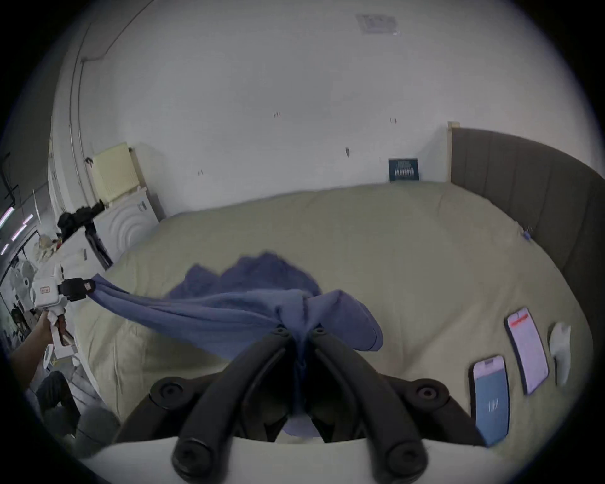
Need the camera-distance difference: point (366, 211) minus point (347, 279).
roughly 24.6 centimeters
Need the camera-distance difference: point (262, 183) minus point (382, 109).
roughly 34.1 centimeters
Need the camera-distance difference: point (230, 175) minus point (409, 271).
roughly 72.4 centimeters
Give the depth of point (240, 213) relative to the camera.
roughly 85.7 centimeters
